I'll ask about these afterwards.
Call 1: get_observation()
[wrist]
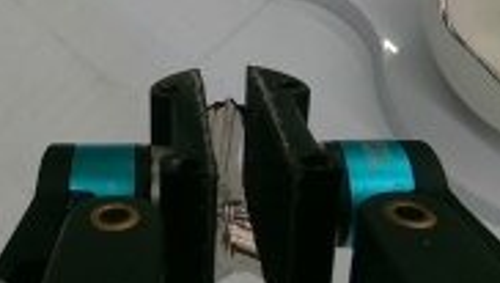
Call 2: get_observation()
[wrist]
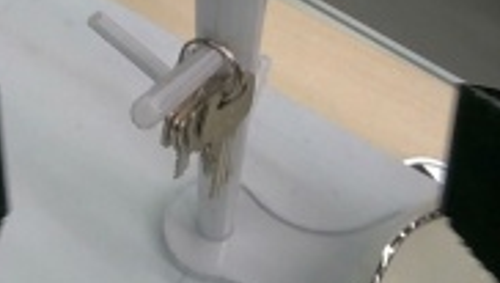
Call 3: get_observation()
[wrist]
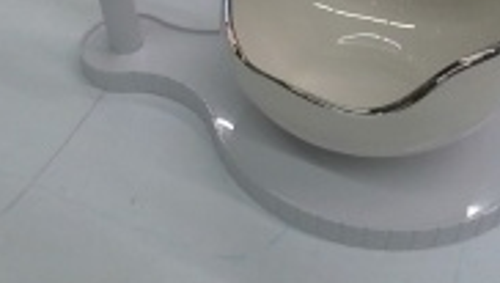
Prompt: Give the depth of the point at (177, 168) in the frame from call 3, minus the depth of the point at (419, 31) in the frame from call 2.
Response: -95.2 centimeters.

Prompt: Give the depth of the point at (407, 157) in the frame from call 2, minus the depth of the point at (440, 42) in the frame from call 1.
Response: 10.0 centimeters.

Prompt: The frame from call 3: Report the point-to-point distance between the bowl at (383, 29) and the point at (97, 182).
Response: About 16.9 centimeters.

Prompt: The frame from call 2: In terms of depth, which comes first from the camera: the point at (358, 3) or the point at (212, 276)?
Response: The point at (212, 276).

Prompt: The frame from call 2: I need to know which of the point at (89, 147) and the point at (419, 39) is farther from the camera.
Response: The point at (419, 39).

